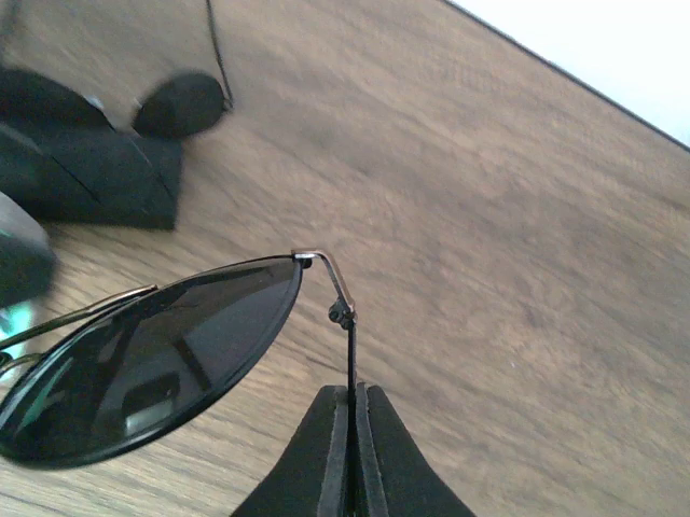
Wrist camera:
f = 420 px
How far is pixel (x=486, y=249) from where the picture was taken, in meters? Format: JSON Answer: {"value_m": 0.361}
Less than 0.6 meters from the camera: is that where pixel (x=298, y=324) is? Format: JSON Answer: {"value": true}
